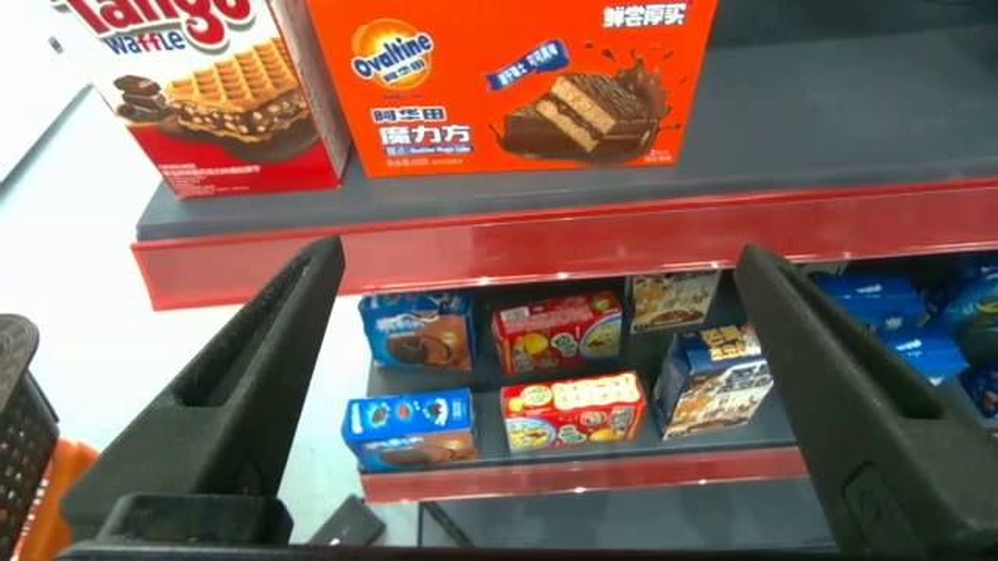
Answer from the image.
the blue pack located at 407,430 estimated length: 4.8 in
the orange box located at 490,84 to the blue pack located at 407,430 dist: 13.3 in
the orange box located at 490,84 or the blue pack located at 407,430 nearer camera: the orange box
